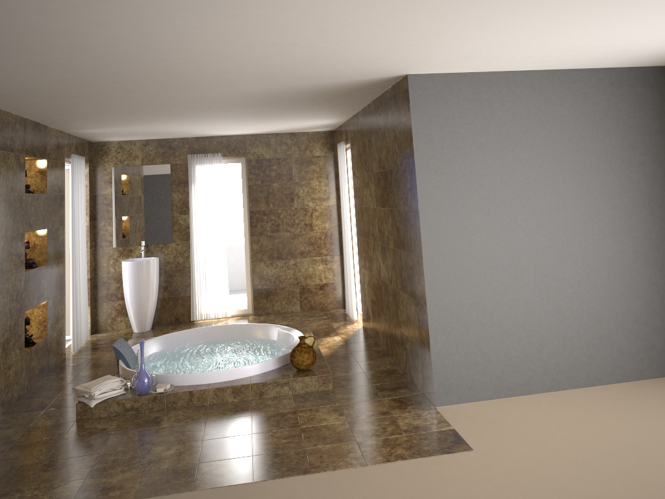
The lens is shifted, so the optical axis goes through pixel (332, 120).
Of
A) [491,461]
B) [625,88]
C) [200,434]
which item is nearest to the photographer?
[491,461]

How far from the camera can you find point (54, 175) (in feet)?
19.9

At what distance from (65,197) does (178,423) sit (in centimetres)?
412

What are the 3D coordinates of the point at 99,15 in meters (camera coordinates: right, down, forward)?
(-1.09, -0.49, 2.62)

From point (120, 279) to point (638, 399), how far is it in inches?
240

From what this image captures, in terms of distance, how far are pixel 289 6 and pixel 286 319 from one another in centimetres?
563

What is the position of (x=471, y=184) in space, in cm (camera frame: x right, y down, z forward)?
(109, 50, 440)

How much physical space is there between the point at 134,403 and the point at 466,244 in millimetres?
2878

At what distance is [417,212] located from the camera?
433 centimetres

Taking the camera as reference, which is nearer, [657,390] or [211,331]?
[657,390]

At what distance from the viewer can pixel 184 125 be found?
6.57 metres

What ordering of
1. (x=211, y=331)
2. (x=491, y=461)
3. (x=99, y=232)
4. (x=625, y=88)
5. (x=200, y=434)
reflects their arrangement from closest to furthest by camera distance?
(x=491, y=461) → (x=200, y=434) → (x=625, y=88) → (x=211, y=331) → (x=99, y=232)

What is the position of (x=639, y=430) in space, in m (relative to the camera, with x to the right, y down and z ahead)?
(1.94, 1.96, 3.55)

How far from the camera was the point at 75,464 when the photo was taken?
358cm

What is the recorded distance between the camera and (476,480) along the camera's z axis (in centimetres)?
308

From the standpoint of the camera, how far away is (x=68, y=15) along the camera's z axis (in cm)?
259

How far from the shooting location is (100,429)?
4.13 m

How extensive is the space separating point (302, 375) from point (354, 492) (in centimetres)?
166

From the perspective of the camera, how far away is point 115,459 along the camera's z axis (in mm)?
3621

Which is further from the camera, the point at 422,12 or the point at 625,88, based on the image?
the point at 625,88

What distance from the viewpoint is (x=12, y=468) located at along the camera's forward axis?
11.7 feet

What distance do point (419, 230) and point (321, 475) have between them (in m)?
1.78

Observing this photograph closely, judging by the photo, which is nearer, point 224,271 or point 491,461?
point 491,461
